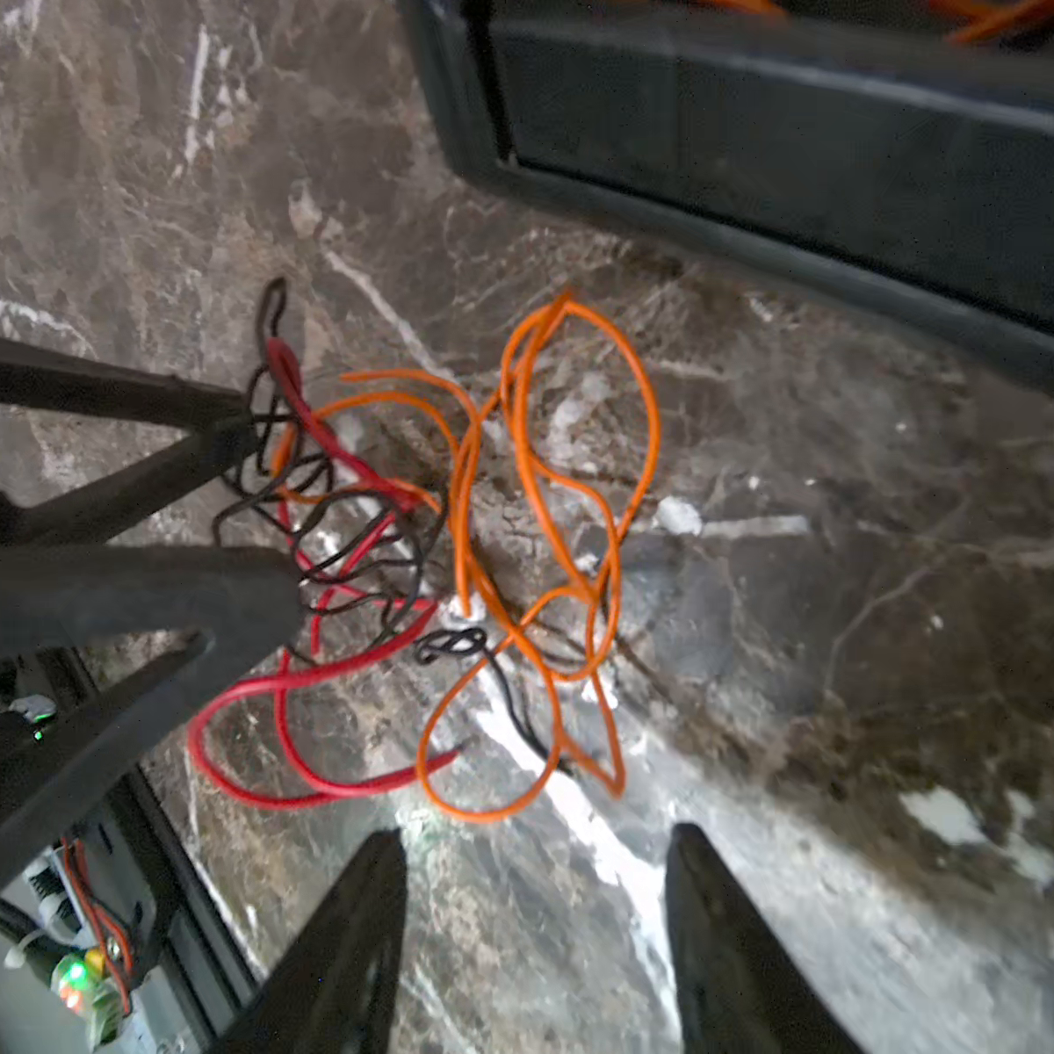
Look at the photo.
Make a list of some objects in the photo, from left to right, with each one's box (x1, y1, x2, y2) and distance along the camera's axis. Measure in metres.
1. black wire: [211, 278, 446, 648], 0.163 m
2. orange wire: [315, 292, 662, 823], 0.128 m
3. black wire: [415, 626, 571, 775], 0.149 m

